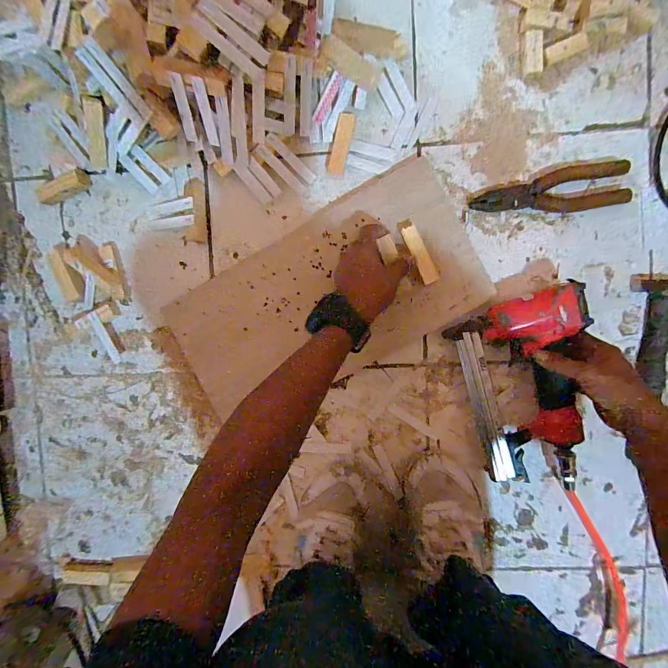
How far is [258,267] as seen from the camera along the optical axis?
479 mm

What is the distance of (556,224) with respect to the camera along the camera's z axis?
458 millimetres

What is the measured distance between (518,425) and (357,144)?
17.09 inches

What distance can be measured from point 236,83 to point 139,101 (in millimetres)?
115

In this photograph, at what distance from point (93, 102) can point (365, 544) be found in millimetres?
643

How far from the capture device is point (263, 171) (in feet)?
1.521

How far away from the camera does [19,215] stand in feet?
1.684

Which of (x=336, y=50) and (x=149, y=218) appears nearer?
(x=336, y=50)

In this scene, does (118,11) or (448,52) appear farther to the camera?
(448,52)

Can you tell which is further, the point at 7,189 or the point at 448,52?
the point at 7,189

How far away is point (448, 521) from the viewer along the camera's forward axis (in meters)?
0.432

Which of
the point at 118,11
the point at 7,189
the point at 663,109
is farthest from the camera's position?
the point at 7,189

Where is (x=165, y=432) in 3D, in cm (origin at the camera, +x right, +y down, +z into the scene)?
(-26.0, 15.2, 52.4)

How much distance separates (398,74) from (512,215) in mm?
240

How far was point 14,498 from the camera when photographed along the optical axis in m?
0.526

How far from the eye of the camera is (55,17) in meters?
0.414

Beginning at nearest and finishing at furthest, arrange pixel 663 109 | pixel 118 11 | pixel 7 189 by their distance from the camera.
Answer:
pixel 118 11
pixel 663 109
pixel 7 189

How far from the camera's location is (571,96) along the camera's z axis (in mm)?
443

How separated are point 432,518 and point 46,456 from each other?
0.590 meters

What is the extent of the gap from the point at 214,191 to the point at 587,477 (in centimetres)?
66.8

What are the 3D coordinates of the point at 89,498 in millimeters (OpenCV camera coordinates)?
(-385, 259, 533)

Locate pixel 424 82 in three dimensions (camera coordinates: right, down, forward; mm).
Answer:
(122, -338, 456)

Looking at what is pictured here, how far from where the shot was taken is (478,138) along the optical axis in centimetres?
45.7
